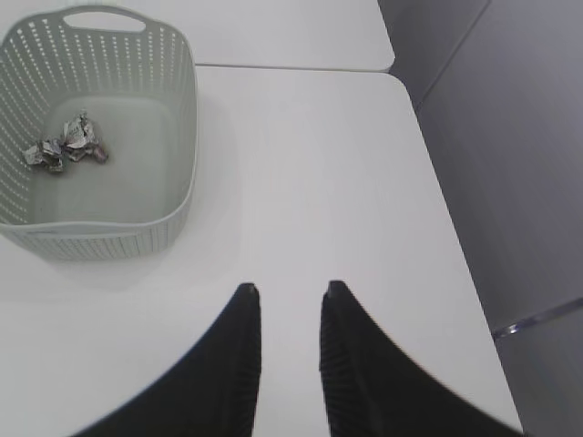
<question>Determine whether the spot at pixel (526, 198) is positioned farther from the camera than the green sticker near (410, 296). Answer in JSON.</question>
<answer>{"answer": null}</answer>
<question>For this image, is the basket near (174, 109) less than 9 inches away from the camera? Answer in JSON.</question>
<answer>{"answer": false}</answer>
